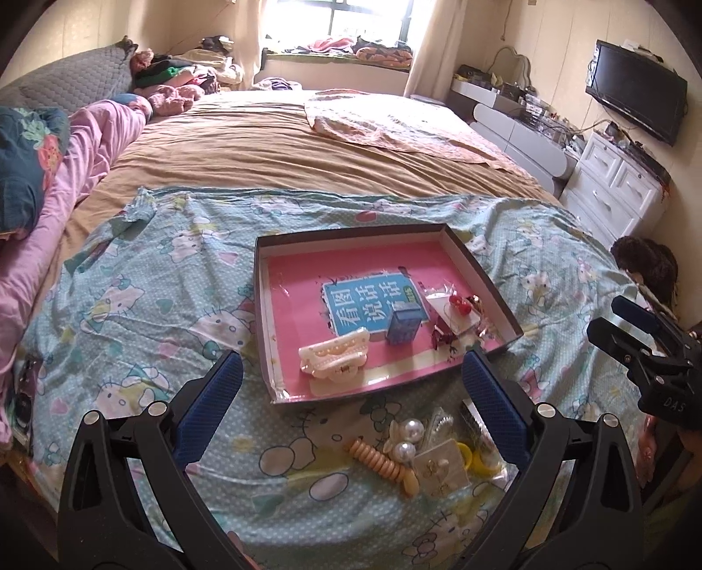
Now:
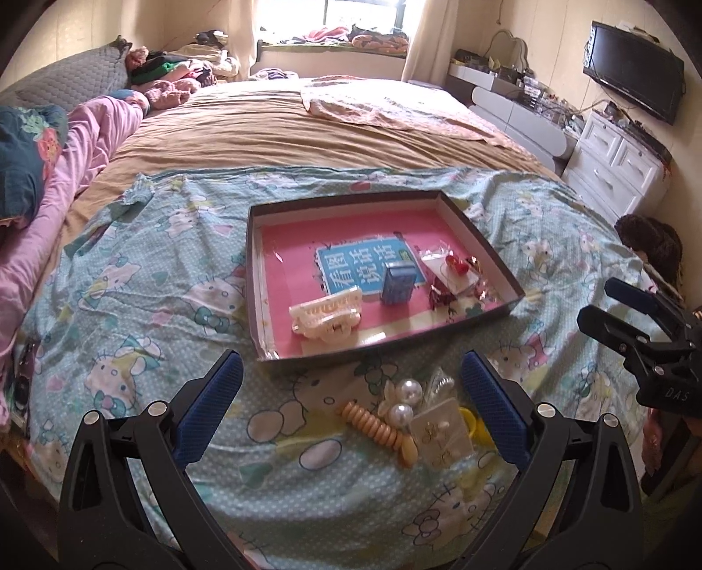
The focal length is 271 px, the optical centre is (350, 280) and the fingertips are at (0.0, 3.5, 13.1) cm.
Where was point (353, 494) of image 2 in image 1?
[359, 522]
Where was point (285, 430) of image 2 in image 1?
[296, 465]
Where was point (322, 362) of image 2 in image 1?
[331, 403]
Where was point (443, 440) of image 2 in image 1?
[442, 475]
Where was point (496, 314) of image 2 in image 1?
[495, 353]
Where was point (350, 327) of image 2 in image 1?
[357, 367]
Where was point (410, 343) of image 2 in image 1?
[413, 383]
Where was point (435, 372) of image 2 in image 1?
[436, 411]
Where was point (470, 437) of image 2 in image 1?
[466, 470]
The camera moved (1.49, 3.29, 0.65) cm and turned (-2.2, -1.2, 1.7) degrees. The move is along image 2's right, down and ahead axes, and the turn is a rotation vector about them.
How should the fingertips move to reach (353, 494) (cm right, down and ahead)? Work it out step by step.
Same point in image 1: (359, 522)
Lens distortion: too large to triangulate
Depth ≈ 16.7 cm
Right of the camera ≈ 0.2 cm
Down from the camera ≈ 17.3 cm
Offset = (right, down, depth) - fingertips = (0.2, 17.3, 16.7) - (0.0, 3.5, 13.1) = (0.2, 13.8, 3.6) cm
Between the fingers? no
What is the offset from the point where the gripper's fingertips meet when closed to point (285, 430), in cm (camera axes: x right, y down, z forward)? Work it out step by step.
Same point in image 1: (296, 465)
Lens distortion: significant, but it mostly cancels in the depth
Without the rotation = (296, 465) rotated by (2.2, 1.2, -1.7) degrees = (308, 451)
Parallax in x = 308 - 285 = 23 px
Pixels from centre = 308 - 350 = -42 px
Depth = (focal length · move right - pixels from centre · move ahead) / parallax = (271 · 1.49 - (-42) · 0.65) / 23 = (403.79 - (-27.3)) / 23 = 431.09 / 23 = 18.7 cm
Right of the camera ≈ -5.2 cm
Down from the camera ≈ 12.0 cm
Offset = (right, down, depth) - fingertips = (-5.2, 12.0, 18.7) - (0.0, 3.5, 13.1) = (-5.2, 8.5, 5.6) cm
Between the fingers? no
